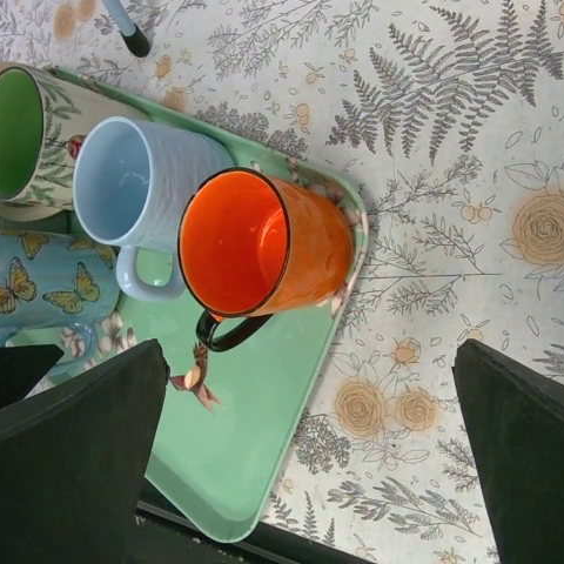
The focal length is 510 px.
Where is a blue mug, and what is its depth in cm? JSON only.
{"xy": [34, 279], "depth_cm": 40.4}
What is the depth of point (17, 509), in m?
0.075
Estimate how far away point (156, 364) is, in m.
0.141
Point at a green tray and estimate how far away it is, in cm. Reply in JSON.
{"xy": [217, 452], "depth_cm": 42.7}
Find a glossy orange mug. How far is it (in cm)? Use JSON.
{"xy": [263, 232], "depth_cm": 37.8}
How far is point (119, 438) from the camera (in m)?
0.114
